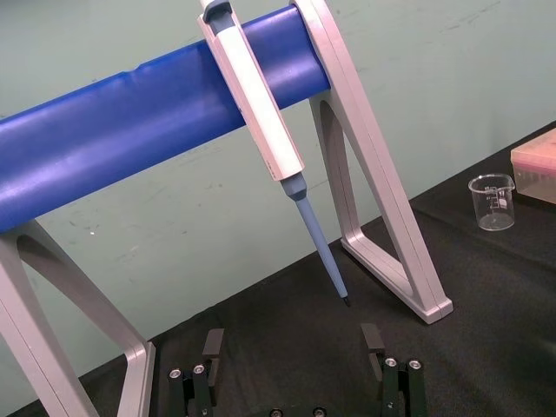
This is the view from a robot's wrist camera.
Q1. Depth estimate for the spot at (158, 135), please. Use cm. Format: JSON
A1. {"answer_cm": 25.0}

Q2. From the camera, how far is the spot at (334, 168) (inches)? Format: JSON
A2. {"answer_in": 13.2}

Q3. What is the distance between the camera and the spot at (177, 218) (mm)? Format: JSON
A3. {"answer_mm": 646}

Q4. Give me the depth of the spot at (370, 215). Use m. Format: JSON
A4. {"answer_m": 0.796}

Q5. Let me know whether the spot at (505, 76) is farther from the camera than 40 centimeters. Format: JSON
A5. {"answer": true}

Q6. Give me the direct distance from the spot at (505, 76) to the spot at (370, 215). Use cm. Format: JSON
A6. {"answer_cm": 44.0}

